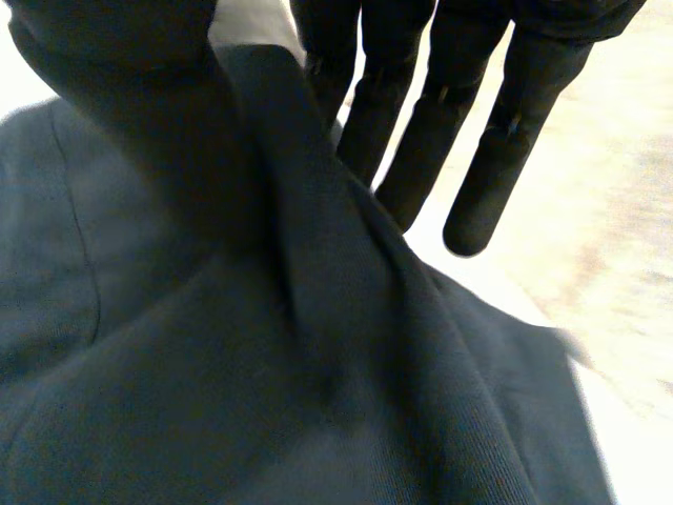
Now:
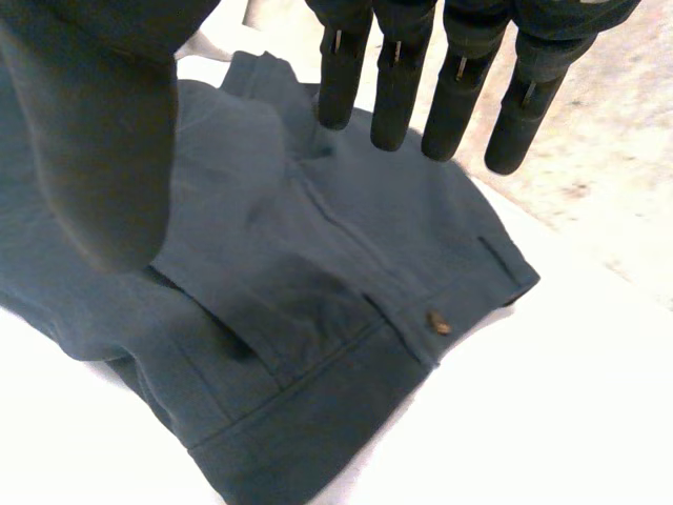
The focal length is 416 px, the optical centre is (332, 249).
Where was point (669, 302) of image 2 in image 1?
out of view
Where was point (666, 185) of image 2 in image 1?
out of view
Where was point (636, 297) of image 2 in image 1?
out of view
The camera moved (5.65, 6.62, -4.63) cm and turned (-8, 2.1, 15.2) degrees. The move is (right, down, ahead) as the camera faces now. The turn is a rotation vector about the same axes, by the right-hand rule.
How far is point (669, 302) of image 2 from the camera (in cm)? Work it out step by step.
Match in image 1: out of view, so can't triangulate
Depth ~ 56.0 cm
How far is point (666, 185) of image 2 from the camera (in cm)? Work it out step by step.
Match in image 1: out of view, so can't triangulate
Depth ~ 53.5 cm
